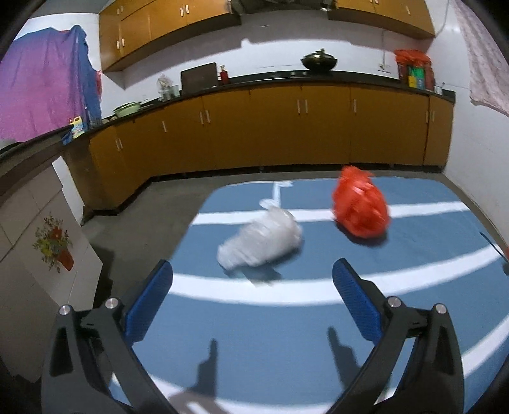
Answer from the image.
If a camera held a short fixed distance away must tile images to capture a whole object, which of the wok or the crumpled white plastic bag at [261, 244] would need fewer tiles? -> The crumpled white plastic bag.
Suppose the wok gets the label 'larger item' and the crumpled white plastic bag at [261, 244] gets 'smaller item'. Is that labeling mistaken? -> No.
